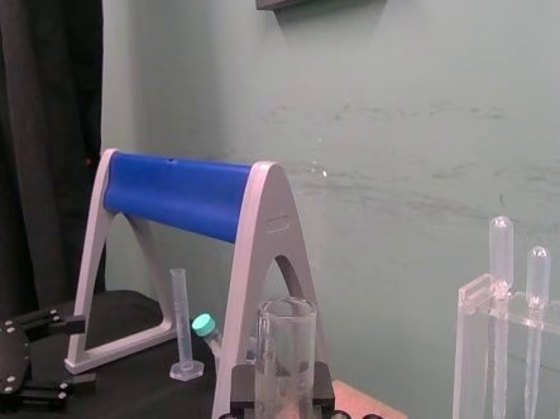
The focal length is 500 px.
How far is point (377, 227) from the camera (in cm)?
79.2
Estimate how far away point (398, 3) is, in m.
0.70
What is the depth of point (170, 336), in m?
0.70
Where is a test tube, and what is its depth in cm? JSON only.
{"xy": [187, 367], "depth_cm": 60.9}
